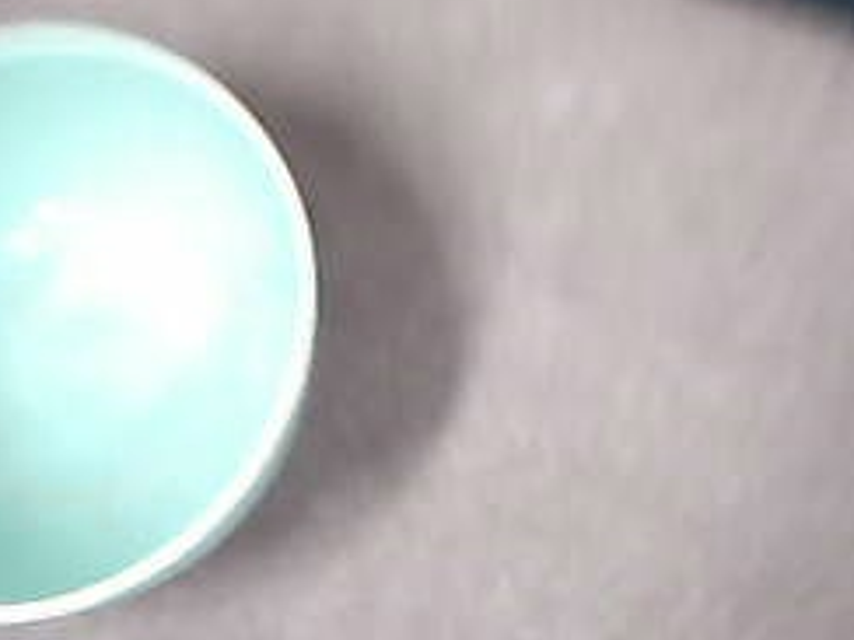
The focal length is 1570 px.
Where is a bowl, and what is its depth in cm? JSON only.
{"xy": [19, 323], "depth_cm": 35.3}
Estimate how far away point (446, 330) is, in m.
0.34
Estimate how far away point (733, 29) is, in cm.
34.4
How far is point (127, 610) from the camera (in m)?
0.34
